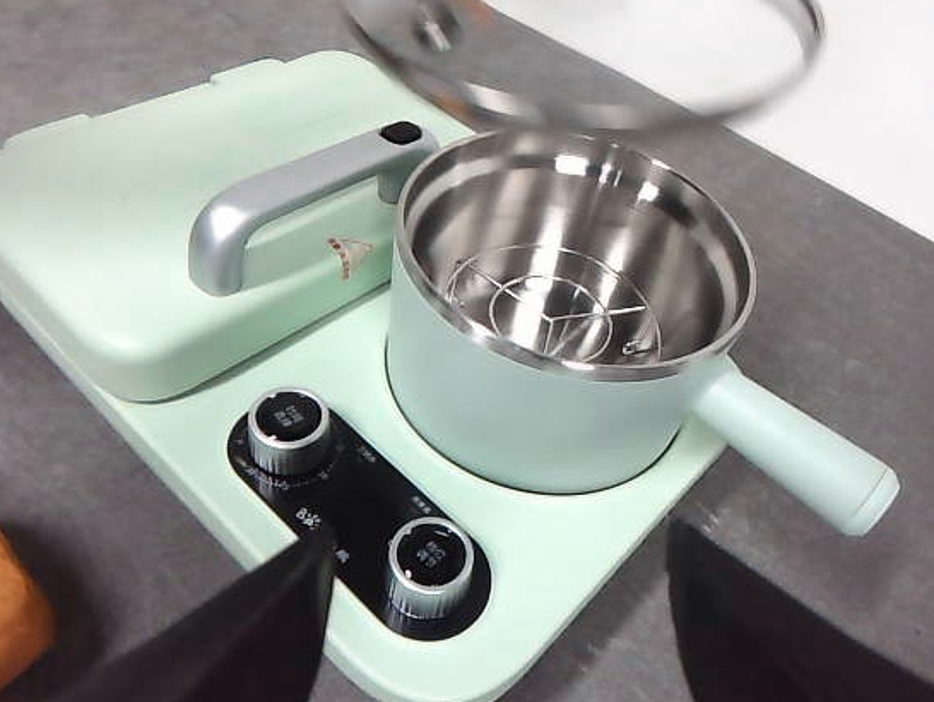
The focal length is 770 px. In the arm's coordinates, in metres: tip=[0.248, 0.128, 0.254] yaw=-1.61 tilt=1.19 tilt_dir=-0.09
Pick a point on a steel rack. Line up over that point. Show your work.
Steel rack: pixel (553, 309)
Spot straight below the gripper: below the image
Offset right in the image ≈ 0.046 m
Offset up in the image ≈ 0.231 m
Image right, in the arm's axes = (cos(yaw), sin(yaw)) = (cos(-1.61), sin(-1.61)) = (-0.039, -0.999)
Image up, in the arm's axes = (-sin(yaw), cos(yaw)) = (0.999, -0.039)
Move = offset right × image right + offset up × image up = 0.046 × (-0.039, -0.999) + 0.231 × (0.999, -0.039) = (0.229, -0.055) m
Target = tip + move = (0.248, 0.128) + (0.229, -0.055) = (0.477, 0.073) m
Distance to move = √(0.229² + (-0.055)²) = 0.236 m
Lined up already (within 0.02 m)? 0.236 ≥ 0.02, so no
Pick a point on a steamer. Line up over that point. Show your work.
Steamer: pixel (520, 401)
Spot straight below the gripper: below the image
Offset right in the image ≈ 0.024 m
Offset up in the image ≈ 0.138 m
Image right, in the arm's axes = (cos(yaw), sin(yaw)) = (cos(-1.61), sin(-1.61)) = (-0.039, -0.999)
Image up, in the arm's axes = (-sin(yaw), cos(yaw)) = (0.999, -0.039)
Move = offset right × image right + offset up × image up = 0.024 × (-0.039, -0.999) + 0.138 × (0.999, -0.039) = (0.137, -0.029) m
Target = tip + move = (0.248, 0.128) + (0.137, -0.029) = (0.385, 0.099) m
Distance to move = √(0.137² + (-0.029)²) = 0.140 m
Lined up already (within 0.02 m)? 0.140 ≥ 0.02, so no
